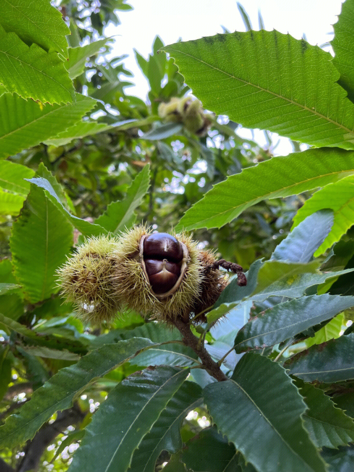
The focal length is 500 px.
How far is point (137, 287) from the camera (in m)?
0.352
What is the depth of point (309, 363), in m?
0.360
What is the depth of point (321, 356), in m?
0.359
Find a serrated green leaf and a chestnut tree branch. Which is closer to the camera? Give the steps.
Serrated green leaf: at (39, 245), depth ≈ 47.4 cm
Chestnut tree branch: at (199, 350), depth ≈ 35.3 cm
Comparison: 35.3 < 47.4
Closer: chestnut tree branch
